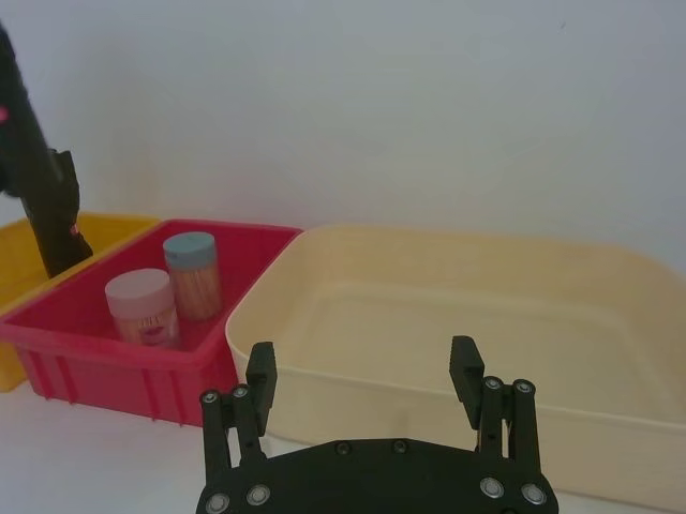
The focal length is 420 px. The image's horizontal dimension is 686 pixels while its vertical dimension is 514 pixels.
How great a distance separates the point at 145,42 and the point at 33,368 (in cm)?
38.0

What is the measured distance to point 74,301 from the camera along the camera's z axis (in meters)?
0.369

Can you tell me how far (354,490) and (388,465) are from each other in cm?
1.1

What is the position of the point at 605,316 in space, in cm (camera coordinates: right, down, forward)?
(26.5, 6.1, 42.5)

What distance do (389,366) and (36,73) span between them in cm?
57.6

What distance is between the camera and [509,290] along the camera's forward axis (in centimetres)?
45.8

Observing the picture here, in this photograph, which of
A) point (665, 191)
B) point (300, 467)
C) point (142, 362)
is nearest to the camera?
point (300, 467)

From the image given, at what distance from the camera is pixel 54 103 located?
0.555 meters

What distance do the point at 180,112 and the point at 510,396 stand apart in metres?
0.520

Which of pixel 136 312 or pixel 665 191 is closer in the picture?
pixel 136 312

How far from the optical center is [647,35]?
369 millimetres

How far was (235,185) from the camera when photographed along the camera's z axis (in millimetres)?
555

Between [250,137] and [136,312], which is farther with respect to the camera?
[250,137]

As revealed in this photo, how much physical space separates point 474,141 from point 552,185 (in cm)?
9.6

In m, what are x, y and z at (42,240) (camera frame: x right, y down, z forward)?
(-0.296, -0.016, 0.408)

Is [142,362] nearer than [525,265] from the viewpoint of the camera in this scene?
Yes

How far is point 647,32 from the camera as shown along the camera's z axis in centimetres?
36.8

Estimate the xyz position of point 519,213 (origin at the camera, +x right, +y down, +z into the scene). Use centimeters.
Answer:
(19.5, -4.9, 47.0)

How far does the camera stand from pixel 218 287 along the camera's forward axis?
43.6 cm

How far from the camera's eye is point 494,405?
0.139 metres

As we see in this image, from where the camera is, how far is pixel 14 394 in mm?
341

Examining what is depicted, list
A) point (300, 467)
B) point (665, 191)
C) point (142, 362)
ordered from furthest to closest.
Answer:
point (665, 191)
point (142, 362)
point (300, 467)

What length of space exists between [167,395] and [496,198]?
1.245 ft
